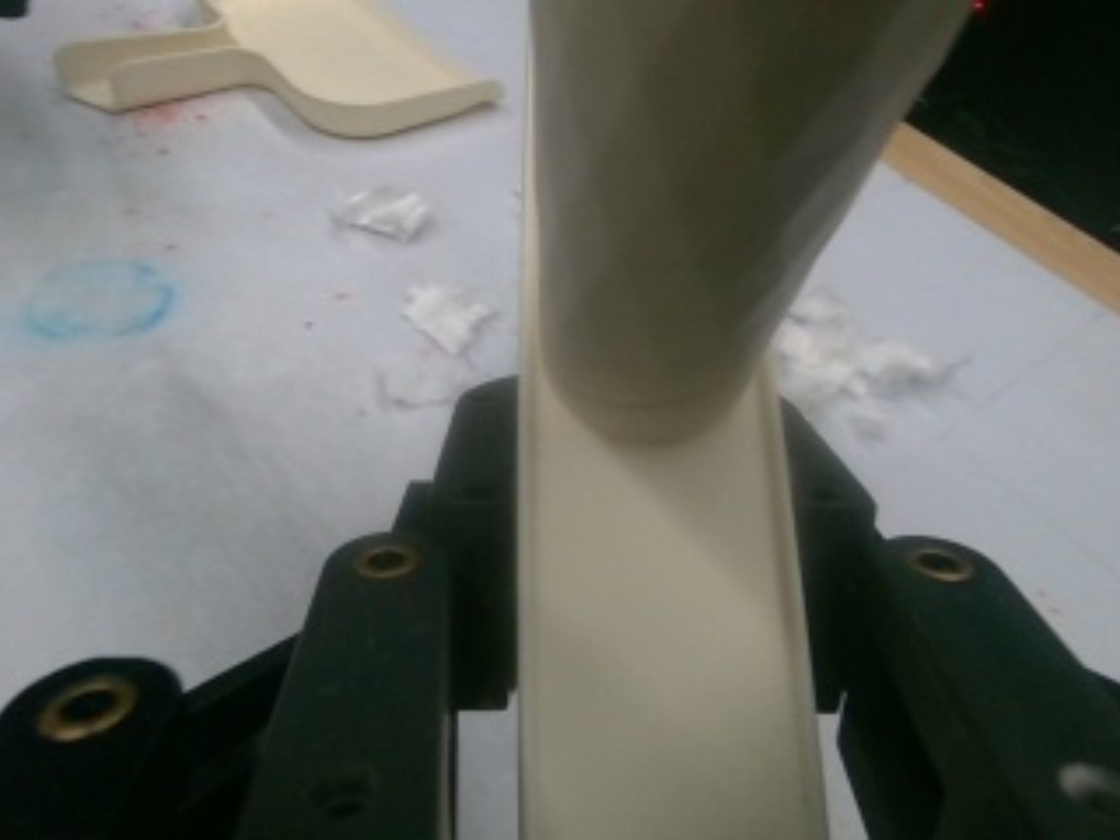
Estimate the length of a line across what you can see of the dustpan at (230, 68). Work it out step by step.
Actual size ≈ 19.4 cm
Endpoints: (57, 68), (460, 68)
Size in the image = 460 − 57 = 403 px
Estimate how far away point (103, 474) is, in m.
0.231
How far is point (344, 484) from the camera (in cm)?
24.1
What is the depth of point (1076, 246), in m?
0.438
